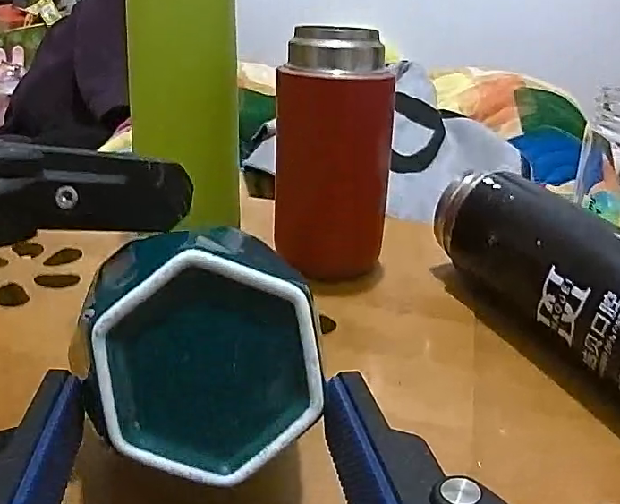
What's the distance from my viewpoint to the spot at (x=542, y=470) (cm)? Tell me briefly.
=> The depth is 18.1 centimetres.
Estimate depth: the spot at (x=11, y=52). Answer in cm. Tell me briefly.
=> I'd say 109.2 centimetres.
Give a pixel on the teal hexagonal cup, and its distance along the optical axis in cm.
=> (x=201, y=362), 10.8 centimetres
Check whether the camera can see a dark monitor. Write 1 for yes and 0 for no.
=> 0
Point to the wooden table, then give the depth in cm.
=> (x=523, y=460), 18.6 centimetres
